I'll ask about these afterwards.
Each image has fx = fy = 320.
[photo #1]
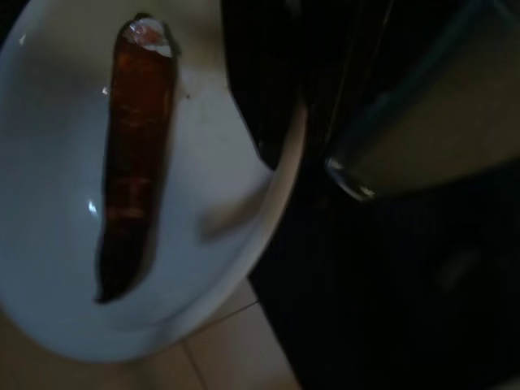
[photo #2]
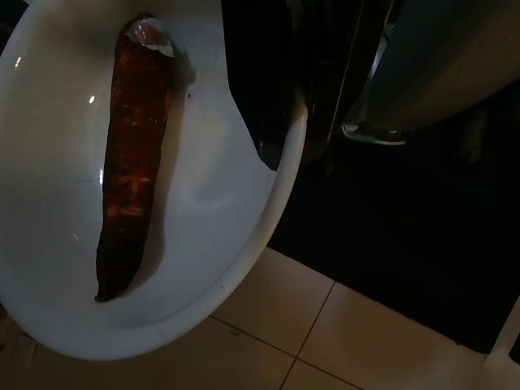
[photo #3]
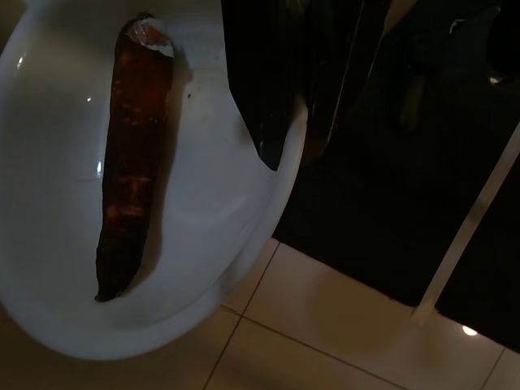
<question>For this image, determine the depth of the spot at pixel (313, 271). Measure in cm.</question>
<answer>69.8 cm or so.</answer>
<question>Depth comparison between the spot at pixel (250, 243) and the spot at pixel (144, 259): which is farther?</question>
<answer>The spot at pixel (144, 259) is deeper.</answer>
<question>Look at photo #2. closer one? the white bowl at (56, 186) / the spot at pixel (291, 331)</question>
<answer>The nearer one is the white bowl at (56, 186).</answer>
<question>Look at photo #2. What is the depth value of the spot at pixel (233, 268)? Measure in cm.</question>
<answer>7.9 cm, roughly.</answer>
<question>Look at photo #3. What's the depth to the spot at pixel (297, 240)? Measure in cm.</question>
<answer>It's about 69.1 cm away.</answer>
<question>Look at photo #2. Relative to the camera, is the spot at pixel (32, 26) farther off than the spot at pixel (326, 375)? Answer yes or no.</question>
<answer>no</answer>
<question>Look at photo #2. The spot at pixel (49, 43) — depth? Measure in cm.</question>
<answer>Looks like 15.7 cm.</answer>
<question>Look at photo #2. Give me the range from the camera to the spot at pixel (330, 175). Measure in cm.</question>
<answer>Approximately 66.0 cm.</answer>
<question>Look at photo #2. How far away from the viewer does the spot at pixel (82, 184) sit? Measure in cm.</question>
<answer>It's about 14.9 cm away.</answer>
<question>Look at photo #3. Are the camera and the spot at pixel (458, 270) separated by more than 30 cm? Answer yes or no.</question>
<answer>yes</answer>
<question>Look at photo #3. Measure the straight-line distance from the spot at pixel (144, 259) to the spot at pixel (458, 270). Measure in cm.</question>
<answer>About 76.6 cm apart.</answer>
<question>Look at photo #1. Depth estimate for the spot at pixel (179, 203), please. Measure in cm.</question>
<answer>About 13.4 cm.</answer>
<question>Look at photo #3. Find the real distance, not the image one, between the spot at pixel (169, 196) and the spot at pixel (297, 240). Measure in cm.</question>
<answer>Estimated: 57.2 cm.</answer>
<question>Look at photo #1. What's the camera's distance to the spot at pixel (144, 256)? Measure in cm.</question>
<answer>13.5 cm from the camera.</answer>
